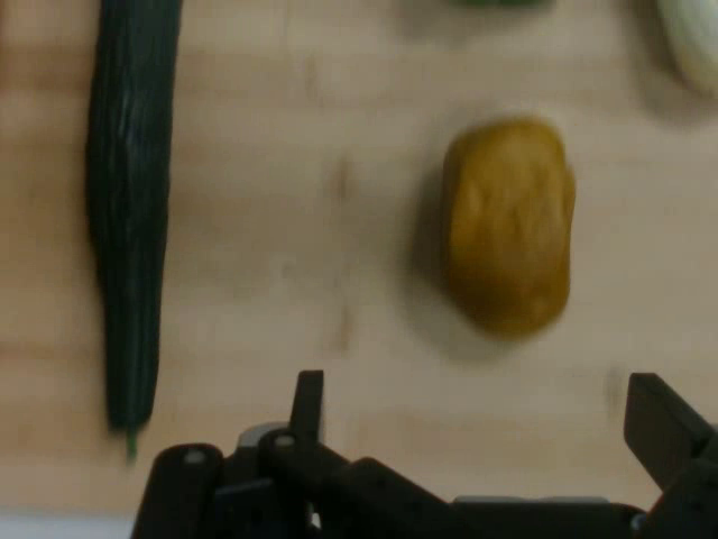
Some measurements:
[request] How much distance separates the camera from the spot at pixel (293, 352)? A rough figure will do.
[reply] roughly 0.31 m
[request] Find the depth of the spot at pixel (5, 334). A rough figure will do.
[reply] roughly 0.31 m
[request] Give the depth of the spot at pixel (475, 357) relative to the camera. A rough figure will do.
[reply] roughly 0.31 m
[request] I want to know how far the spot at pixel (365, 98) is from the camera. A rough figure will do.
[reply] roughly 0.33 m
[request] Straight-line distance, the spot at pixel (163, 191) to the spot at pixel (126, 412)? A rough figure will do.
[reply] roughly 0.10 m
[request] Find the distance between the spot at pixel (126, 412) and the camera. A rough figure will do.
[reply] roughly 0.30 m
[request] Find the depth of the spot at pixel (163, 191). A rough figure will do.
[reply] roughly 0.31 m
